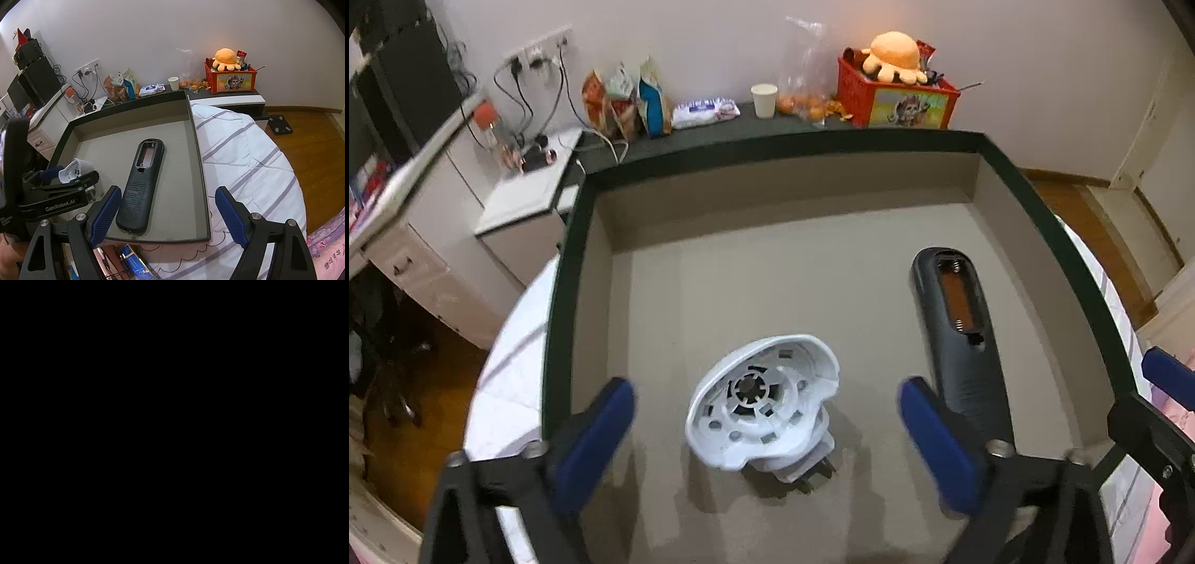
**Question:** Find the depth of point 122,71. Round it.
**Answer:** 96 cm

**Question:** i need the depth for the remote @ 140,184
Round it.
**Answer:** 18 cm

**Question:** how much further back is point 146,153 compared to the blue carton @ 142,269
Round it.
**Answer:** 11 cm

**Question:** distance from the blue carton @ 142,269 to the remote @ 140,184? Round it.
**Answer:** 12 cm

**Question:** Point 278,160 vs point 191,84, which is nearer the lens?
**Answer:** point 278,160

